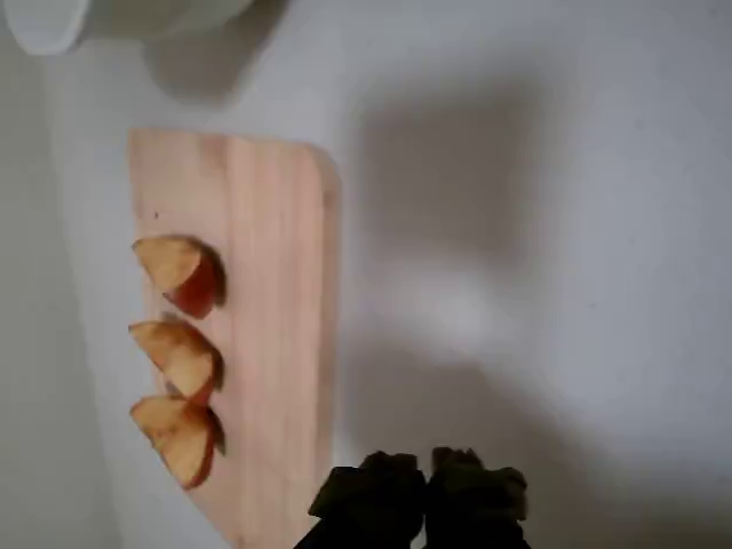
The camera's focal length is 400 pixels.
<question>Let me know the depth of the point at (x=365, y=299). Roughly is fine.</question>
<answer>4 inches.</answer>
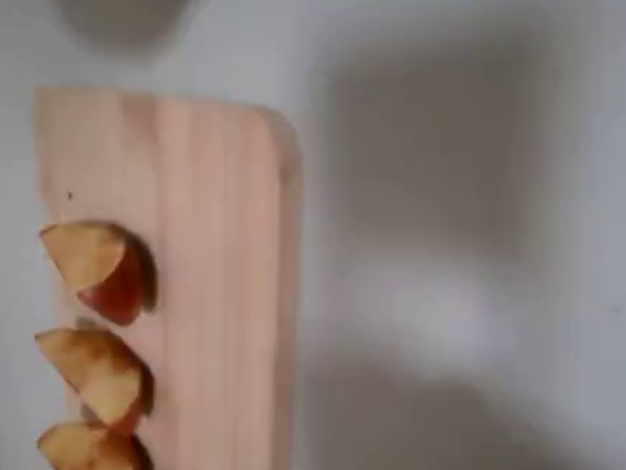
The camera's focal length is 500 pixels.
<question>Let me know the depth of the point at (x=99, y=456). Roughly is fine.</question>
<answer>6 inches.</answer>
